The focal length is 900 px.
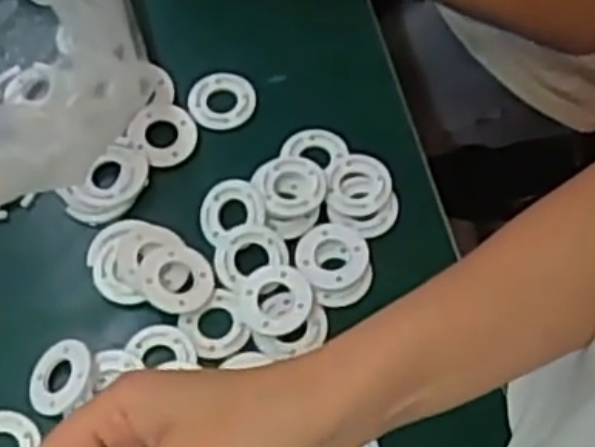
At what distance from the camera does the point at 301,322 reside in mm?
539

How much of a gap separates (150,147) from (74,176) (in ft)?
0.288

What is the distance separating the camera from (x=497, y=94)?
0.867 metres

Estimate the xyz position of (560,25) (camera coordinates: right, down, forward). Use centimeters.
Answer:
(20.1, -15.1, 68.5)

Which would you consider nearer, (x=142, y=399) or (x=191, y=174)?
(x=142, y=399)

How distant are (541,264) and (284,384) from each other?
121 mm

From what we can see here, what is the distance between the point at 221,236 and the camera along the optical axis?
57.1 cm

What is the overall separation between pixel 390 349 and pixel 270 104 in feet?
1.029

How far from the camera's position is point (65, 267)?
616 millimetres

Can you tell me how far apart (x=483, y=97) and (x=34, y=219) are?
1.479 ft

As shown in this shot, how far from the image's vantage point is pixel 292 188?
1.930 ft

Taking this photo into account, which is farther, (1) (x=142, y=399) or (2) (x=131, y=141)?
(2) (x=131, y=141)

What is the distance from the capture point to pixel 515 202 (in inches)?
41.19

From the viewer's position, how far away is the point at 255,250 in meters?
0.558

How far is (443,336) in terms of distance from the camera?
1.177ft

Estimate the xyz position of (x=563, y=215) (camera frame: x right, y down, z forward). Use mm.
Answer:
(114, -4, 379)

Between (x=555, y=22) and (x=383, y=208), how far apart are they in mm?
228

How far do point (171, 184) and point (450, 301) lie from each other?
10.98 inches

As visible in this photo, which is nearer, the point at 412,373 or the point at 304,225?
the point at 412,373

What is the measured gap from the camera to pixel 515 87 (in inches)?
34.23

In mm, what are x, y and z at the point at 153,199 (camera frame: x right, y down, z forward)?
(-92, -15, 592)
